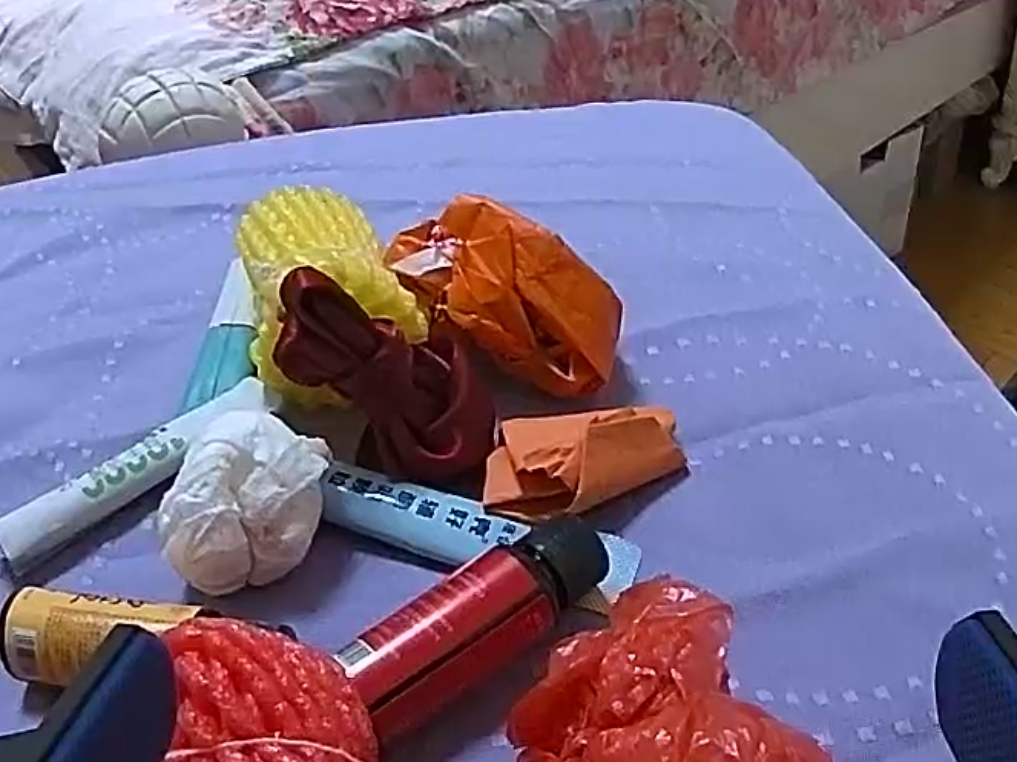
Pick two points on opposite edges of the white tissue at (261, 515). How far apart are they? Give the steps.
Real size ≈ 3.5 cm
Opposite edges: (178, 474), (310, 540)
Size in the image = sqrt((310 - 178)^2 + (540 - 474)^2) = 148 px
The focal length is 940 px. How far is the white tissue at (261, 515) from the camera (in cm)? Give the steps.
Distance = focal length * real size / size in the image = 940 * 3.5 / 148 = 22.2 cm
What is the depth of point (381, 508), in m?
0.23
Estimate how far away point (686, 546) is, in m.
0.23
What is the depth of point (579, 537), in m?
0.21
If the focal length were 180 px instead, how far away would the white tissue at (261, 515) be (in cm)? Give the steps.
Distance = focal length * real size / size in the image = 180 * 3.5 / 148 = 4.3 cm
